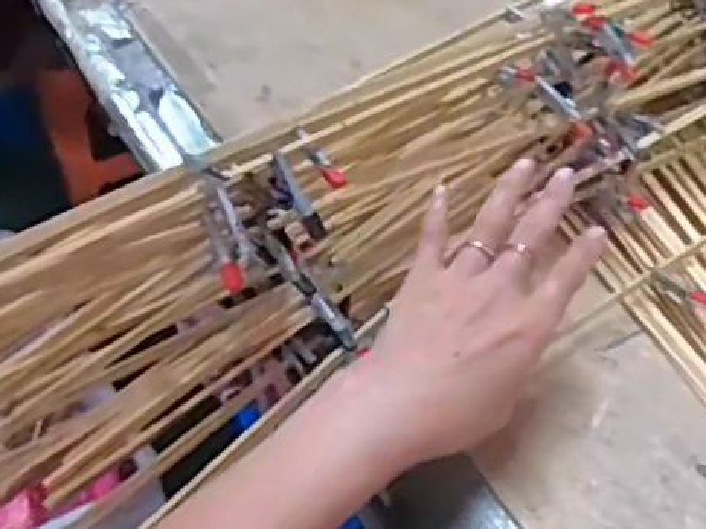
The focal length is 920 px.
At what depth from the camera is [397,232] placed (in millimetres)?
546

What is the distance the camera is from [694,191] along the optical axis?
0.619m

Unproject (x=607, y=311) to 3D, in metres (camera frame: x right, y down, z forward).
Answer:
(0.154, 0.029, 0.546)

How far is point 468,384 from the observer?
42.6 centimetres

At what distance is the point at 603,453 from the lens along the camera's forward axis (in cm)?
48.0

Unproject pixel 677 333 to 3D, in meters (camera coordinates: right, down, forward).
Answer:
(0.192, 0.041, 0.532)

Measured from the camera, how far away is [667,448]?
477mm

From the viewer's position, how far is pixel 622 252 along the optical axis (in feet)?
1.895

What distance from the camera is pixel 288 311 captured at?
1.707 ft

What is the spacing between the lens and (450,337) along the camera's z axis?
43.9 centimetres

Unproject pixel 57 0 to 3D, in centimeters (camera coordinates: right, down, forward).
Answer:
(-29.8, -26.7, 96.8)

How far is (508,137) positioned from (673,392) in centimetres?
18.7

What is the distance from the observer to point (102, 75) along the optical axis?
83.3 cm
